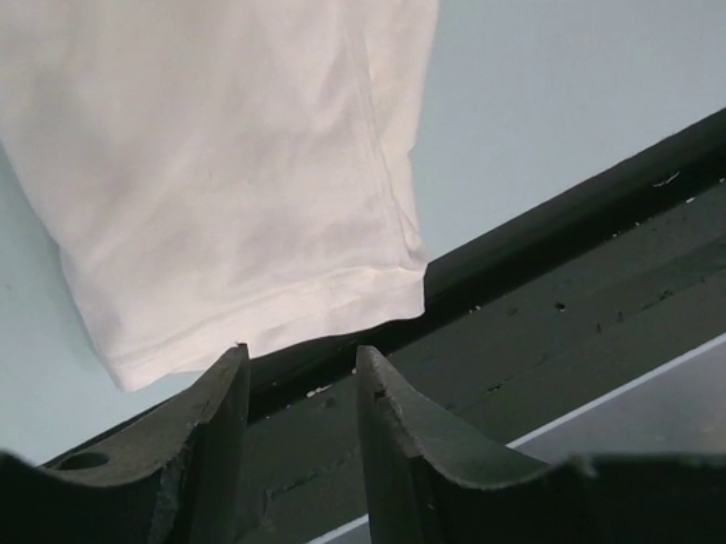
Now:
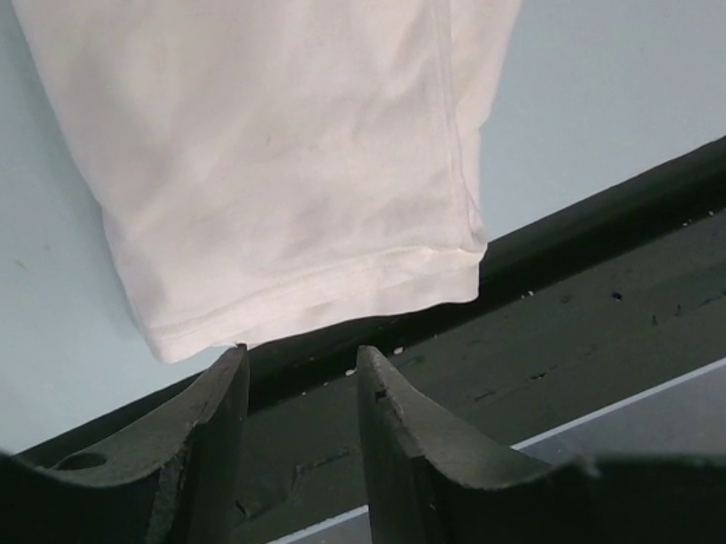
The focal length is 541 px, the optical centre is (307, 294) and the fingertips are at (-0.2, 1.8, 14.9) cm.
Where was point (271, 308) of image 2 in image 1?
[226, 333]
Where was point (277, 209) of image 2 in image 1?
[223, 238]
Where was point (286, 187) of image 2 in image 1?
[230, 217]
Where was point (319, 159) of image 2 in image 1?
[259, 190]
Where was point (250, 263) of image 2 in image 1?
[202, 290]
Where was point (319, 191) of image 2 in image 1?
[261, 220]
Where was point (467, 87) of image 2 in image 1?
[390, 118]
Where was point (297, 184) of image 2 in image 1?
[240, 214]
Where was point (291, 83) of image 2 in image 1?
[227, 122]
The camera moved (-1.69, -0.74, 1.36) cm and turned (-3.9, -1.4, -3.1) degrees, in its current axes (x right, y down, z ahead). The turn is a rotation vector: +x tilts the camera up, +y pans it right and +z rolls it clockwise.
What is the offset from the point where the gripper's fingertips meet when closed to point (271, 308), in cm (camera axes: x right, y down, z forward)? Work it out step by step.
Match in image 1: (226, 333)
Lens distortion: small
With the camera's turn undone = (226, 333) rotated by (3.9, 1.4, 3.1) degrees = (239, 292)
Parallax in x = 239 - 271 = -32 px
Pixels from centre = 239 - 307 = -68 px
Depth = (focal length · move right - pixels from centre · move ahead) / parallax = (541 · (-1.69) - (-68) · 1.36) / (-32) = (-914.29 - (-92.48)) / (-32) = -821.81 / (-32) = 25.7 cm
Right of the camera = (x - centre x) · depth / focal length = (271 - 307) · 25.7 / 541 = -1.7 cm
Down from the camera = (y - centre y) · depth / focal length = (308 - 294) · 25.7 / 541 = 0.7 cm
Offset = (right, down, depth) - fingertips = (-1.7, 0.7, 25.7) - (-0.2, 1.8, 14.9) = (-1.5, -1.1, 10.8) cm
Would closing now pinch that exact spot? no
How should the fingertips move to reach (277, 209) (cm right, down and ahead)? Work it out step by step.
Match in image 1: (223, 238)
Lens distortion: small
With the camera's turn undone = (223, 238) rotated by (3.9, 1.4, 3.1) degrees = (240, 197)
Parallax in x = 240 - 277 = -37 px
Pixels from centre = 240 - 307 = -67 px
Depth = (focal length · move right - pixels from centre · move ahead) / parallax = (541 · (-1.69) - (-67) · 1.36) / (-37) = (-914.29 - (-91.12)) / (-37) = -823.17 / (-37) = 22.2 cm
Right of the camera = (x - centre x) · depth / focal length = (277 - 307) · 22.2 / 541 = -1.2 cm
Down from the camera = (y - centre y) · depth / focal length = (209 - 294) · 22.2 / 541 = -3.5 cm
Offset = (right, down, depth) - fingertips = (-1.2, -3.5, 22.2) - (-0.2, 1.8, 14.9) = (-1.0, -5.3, 7.3) cm
Would closing now pinch that exact spot? no
